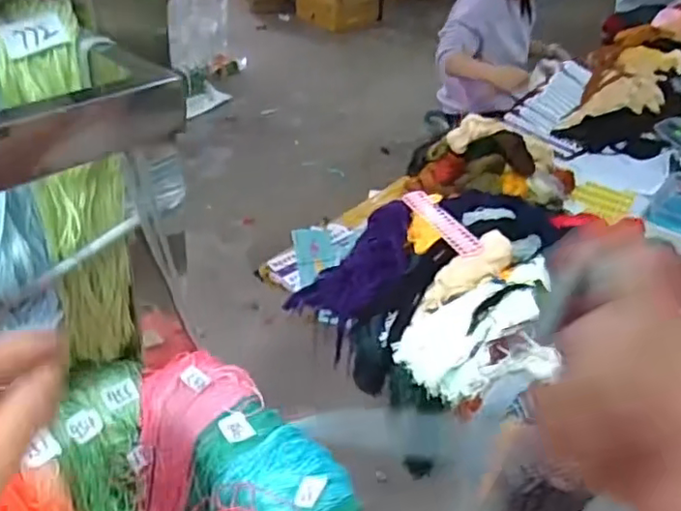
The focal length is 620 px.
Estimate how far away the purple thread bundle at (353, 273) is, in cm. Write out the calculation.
Edges: (398, 200), (300, 308)
Physical span: about 31.9 cm
Span in the image = sqrt((398 - 300)^2 + (308 - 200)^2) = 146 px
Depth = focal length * physical span / span in the image = 620 * 31.9 / 146 = 135.5 cm
